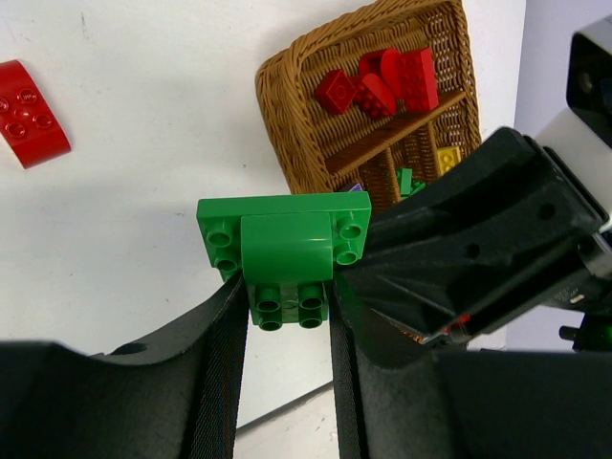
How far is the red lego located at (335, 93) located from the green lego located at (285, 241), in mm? Approximately 291 millimetres
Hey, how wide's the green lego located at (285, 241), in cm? Approximately 5.8 centimetres
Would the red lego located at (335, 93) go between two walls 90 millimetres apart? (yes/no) Yes
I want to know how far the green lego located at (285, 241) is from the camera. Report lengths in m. Approximately 0.129 metres
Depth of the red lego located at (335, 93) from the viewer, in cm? Approximately 38.0 centimetres
